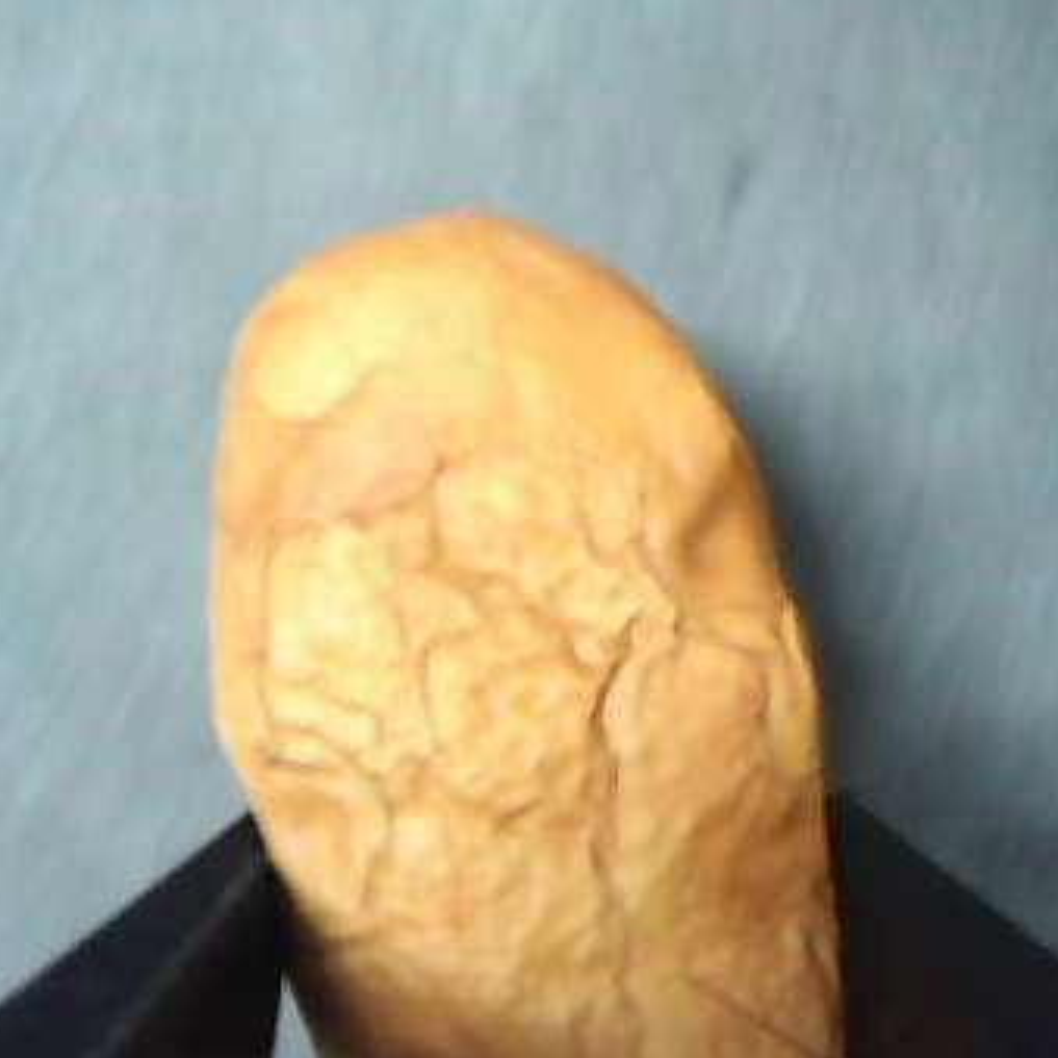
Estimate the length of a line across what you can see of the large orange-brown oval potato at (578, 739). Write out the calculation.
True span ≈ 4.3 cm
Edge pixels: (263, 832), (812, 671)
Apparent span = √((812 − 263)² + (832 − 671)²) = 572 px
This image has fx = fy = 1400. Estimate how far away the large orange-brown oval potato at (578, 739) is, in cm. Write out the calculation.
Depth = focal length × true span ÷ apparent span = 1400 × 4.3 ÷ 572 = 10.5 cm
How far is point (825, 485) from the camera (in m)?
0.153
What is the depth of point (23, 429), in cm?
15.6
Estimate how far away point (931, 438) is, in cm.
15.3
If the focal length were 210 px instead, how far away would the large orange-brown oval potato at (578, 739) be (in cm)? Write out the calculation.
Depth = focal length × true span ÷ apparent span = 210 × 4.3 ÷ 572 = 1.6 cm
